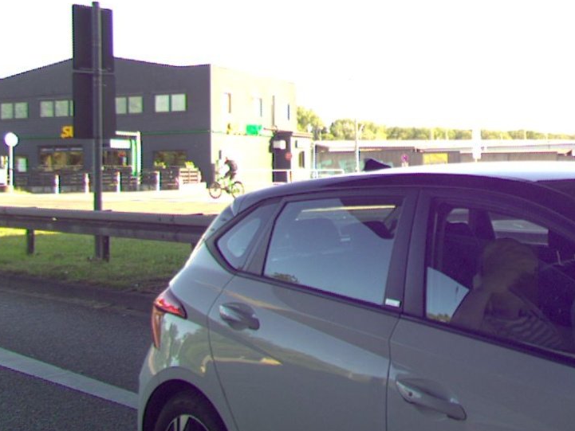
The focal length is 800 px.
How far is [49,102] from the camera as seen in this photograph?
55291 mm

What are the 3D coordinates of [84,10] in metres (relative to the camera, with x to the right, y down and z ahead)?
(-2.72, -2.78, 11.69)

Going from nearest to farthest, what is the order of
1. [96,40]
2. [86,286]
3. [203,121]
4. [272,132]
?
[86,286], [96,40], [203,121], [272,132]

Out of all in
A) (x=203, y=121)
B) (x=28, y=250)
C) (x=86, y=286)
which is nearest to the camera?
(x=86, y=286)

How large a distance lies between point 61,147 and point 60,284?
46958 mm

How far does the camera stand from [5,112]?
57454 mm

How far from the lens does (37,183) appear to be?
5623 cm

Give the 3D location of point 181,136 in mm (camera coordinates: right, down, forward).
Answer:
(-6152, -4754, 50624)

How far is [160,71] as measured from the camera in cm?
5134

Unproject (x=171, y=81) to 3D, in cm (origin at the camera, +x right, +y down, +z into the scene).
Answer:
(-678, -800, 5051)

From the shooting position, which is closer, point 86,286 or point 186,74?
point 86,286

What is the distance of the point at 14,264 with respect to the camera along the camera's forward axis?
1182cm

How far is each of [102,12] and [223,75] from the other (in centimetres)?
3901

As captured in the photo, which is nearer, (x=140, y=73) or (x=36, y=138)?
(x=140, y=73)

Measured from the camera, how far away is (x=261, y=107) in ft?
180

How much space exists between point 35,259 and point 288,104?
46057 millimetres

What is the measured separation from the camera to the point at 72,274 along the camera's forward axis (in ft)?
33.5

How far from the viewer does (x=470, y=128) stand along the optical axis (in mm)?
22413

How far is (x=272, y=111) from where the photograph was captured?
55.8 meters

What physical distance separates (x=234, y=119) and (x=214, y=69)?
3.62 metres

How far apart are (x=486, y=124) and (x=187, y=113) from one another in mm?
29741

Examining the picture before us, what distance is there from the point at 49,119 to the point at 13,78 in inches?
151

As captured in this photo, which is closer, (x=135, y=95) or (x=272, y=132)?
(x=135, y=95)
